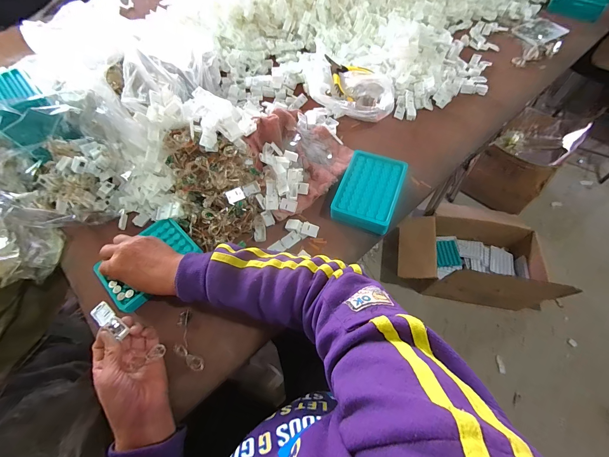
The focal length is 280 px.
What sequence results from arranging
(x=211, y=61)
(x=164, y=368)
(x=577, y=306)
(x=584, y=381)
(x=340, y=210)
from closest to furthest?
(x=164, y=368), (x=340, y=210), (x=211, y=61), (x=584, y=381), (x=577, y=306)

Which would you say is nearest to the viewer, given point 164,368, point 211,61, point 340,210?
point 164,368

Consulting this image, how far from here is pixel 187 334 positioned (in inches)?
15.65

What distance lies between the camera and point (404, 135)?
596 mm

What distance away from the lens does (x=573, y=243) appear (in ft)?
4.066

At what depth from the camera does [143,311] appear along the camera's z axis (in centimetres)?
41.6

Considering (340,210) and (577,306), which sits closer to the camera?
(340,210)

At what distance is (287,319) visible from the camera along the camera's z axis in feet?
1.067

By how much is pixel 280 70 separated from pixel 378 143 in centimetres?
30.1

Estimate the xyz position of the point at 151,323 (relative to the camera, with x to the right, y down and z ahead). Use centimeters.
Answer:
(-21.9, 13.5, 40.8)

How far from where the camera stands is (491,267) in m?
1.132

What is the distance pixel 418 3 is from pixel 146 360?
104.0cm

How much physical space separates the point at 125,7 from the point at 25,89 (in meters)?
0.554

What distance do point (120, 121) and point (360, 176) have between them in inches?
16.46

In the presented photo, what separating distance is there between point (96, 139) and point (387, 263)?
3.442 feet

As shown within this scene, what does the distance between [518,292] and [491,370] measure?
0.310 meters

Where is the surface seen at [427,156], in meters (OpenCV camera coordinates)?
(0.244, -0.143, 0.564)

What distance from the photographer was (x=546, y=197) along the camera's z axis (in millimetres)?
1393

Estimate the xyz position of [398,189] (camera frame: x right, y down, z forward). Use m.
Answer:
(0.156, -0.066, 0.475)

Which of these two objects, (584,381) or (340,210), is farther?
(584,381)

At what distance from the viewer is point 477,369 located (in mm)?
1039

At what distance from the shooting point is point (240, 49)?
73.3 cm

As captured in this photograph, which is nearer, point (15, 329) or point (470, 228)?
point (15, 329)
